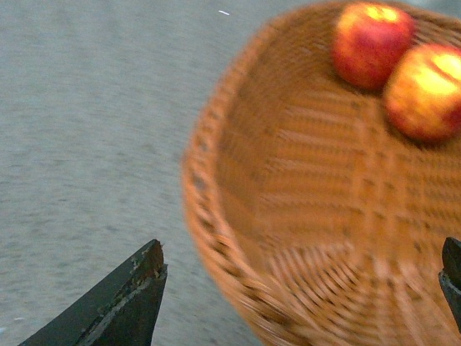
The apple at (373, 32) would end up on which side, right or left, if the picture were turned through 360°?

Right.

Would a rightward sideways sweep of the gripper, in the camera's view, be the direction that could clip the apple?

Yes.

